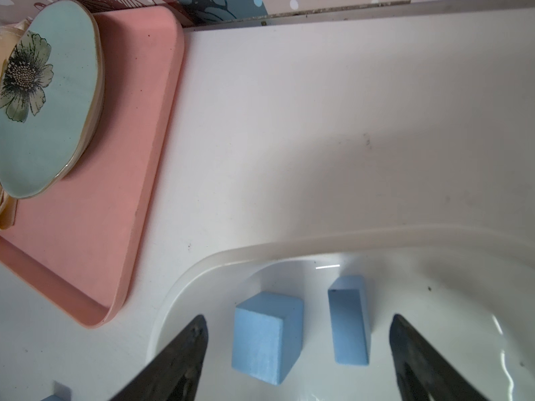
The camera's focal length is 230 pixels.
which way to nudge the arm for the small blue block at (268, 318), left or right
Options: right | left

left

